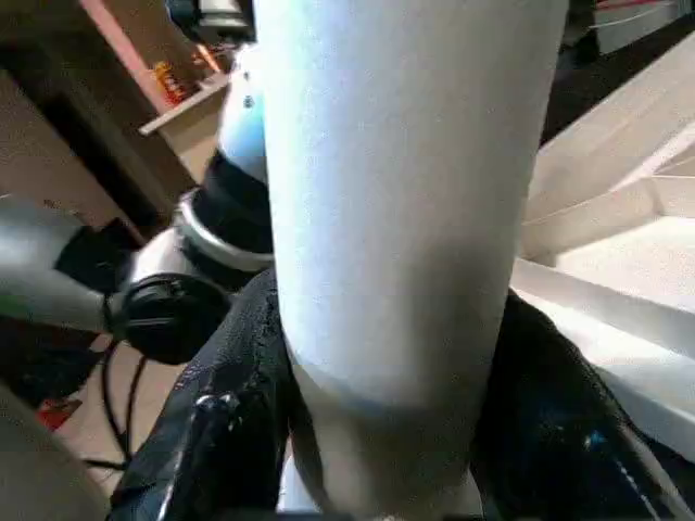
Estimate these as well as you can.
Input: Does point (455, 449) or the tube at (401, 197) sit farther from the camera?
Output: point (455, 449)
Input: Range to point (215, 276) in cm? Just the number.
Output: 26.7
Input: Give an estimate of the distance between the tube at (401, 197) and point (222, 381). (in cm) Just the number.
Output: 4.0
